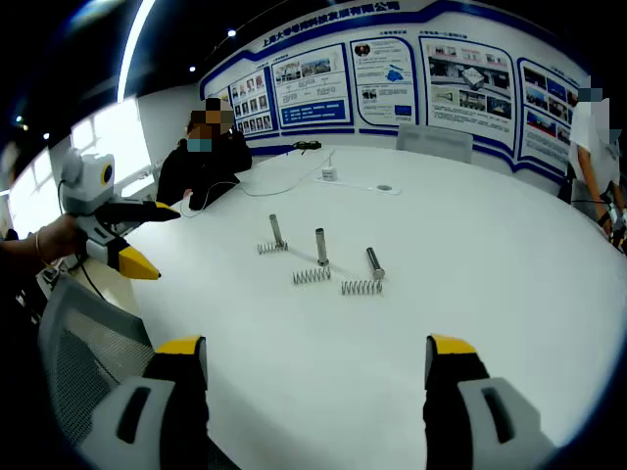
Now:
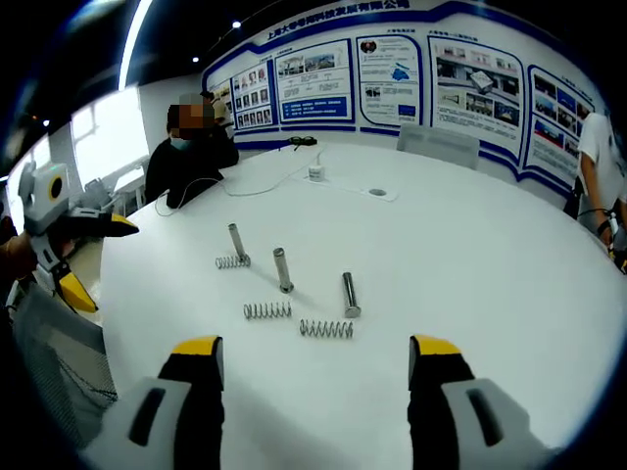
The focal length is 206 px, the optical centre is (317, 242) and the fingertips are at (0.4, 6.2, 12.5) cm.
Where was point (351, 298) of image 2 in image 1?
[375, 265]
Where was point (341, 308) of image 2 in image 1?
[369, 273]
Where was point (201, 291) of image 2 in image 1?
[246, 272]
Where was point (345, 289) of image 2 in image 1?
[370, 259]
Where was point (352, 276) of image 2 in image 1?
[373, 250]
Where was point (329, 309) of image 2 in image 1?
[360, 274]
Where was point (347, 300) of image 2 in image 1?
[372, 266]
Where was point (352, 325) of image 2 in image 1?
[381, 282]
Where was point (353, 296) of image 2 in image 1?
[376, 263]
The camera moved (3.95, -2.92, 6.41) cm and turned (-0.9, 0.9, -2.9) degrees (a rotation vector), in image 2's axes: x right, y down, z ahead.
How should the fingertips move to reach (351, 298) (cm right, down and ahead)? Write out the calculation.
In image 1: (375, 265)
Lens distortion: small
Without the rotation = (375, 265) rotated by (0.9, -0.9, 2.9) degrees = (370, 264)
Disparity in y = 264 - 298 = -34 px
Pixels from centre = 264 - 242 = 22 px
Depth = (focal length * move down - pixels from centre * move ahead) / disparity = (206 * (-2.92) - 22 * 6.41) / (-34) = (-601.52 - 141.02) / (-34) = -742.54 / (-34) = 21.8 cm
Right of the camera: about 3.7 cm
Down from the camera: about 6.2 cm
From the fingertips = (right, down, depth) - fingertips = (3.7, 6.2, 21.8) - (0.4, 6.2, 12.5) = (3.3, 0.0, 9.3) cm
Between the fingers? no
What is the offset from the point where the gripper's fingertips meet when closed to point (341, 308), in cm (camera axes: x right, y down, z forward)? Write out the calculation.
In image 1: (369, 273)
Lens distortion: small
Without the rotation = (369, 273) rotated by (0.9, -0.9, 2.9) degrees = (364, 272)
Disparity in y = 272 - 308 = -36 px
Pixels from centre = 272 - 242 = 30 px
Depth = (focal length * move down - pixels from centre * move ahead) / disparity = (206 * (-2.92) - 30 * 6.41) / (-36) = (-601.52 - 192.3) / (-36) = -793.82 / (-36) = 22.1 cm
Right of the camera: about 2.7 cm
Down from the camera: about 7.5 cm
From the fingertips = (right, down, depth) - fingertips = (2.7, 7.5, 22.1) - (0.4, 6.2, 12.5) = (2.3, 1.3, 9.6) cm
Between the fingers? no
